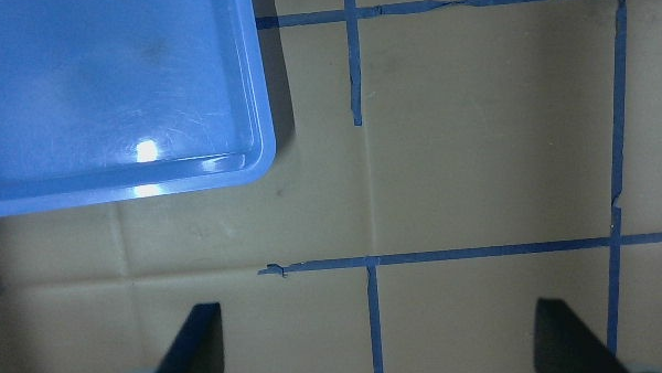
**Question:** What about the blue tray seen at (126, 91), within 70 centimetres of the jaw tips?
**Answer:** yes

